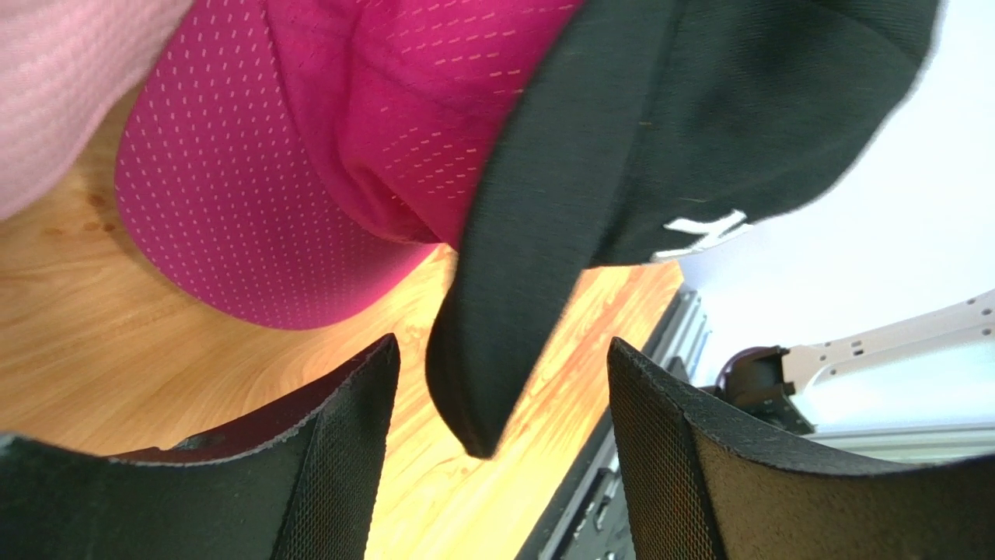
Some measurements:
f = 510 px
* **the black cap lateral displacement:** 4.9 centimetres to the right
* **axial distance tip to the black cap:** 3.1 centimetres
